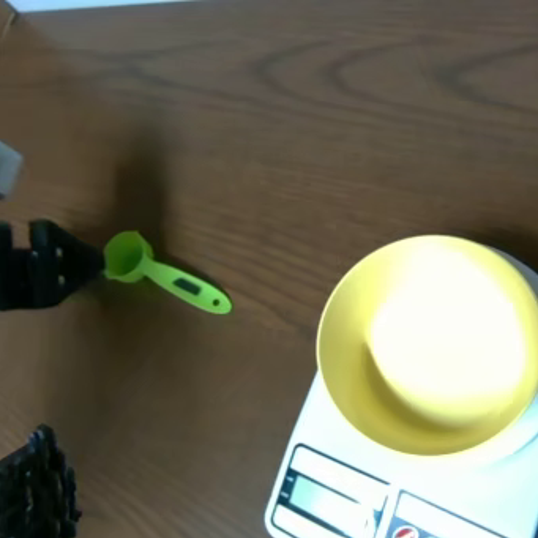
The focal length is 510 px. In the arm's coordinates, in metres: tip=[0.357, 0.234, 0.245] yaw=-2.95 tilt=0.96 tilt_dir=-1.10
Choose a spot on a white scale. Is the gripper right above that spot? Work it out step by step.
White scale: at (376, 507)
Spot straight below the gripper: (458, 521)
Gap right in the image ≈ -0.047 m
Gap up in the image ≈ 0.009 m
Image right, in the arm's axes = (cos(yaw), sin(yaw)) = (cos(-2.95), sin(-2.95)) = (-0.982, -0.190)
Image up, in the arm's axes = (-sin(yaw), cos(yaw)) = (0.190, -0.982)
Move = gap right · image right + gap up · image up = -0.047 · (-0.982, -0.190) + 0.009 · (0.190, -0.982) = (0.048, 0.000) m
New position = tip + move = (0.357, 0.234) + (0.048, 0.000) = (0.405, 0.234) m
Distance to move = √(0.048² + 0.000²) = 0.048 m
Lined up (within 0.02 m)? 0.048 ≥ 0.02, so no
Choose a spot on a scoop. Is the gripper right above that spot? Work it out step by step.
Scoop: at (130, 265)
Spot straight below the gripper: (458, 521)
Gap right in the image ≈ -0.261 m
Gap up in the image ≈ 0.212 m
Image right, in the arm's axes = (cos(yaw), sin(yaw)) = (cos(-2.95), sin(-2.95)) = (-0.982, -0.190)
Image up, in the arm's axes = (-sin(yaw), cos(yaw)) = (0.190, -0.982)
Move = gap right · image right + gap up · image up = -0.261 · (-0.982, -0.190) + 0.212 · (0.190, -0.982) = (0.297, -0.159) m
New position = tip + move = (0.357, 0.234) + (0.297, -0.159) = (0.654, 0.075) m
Distance to move = √(0.297² + (-0.159)²) = 0.337 m
Lined up (within 0.02 m)? 0.337 ≥ 0.02, so no
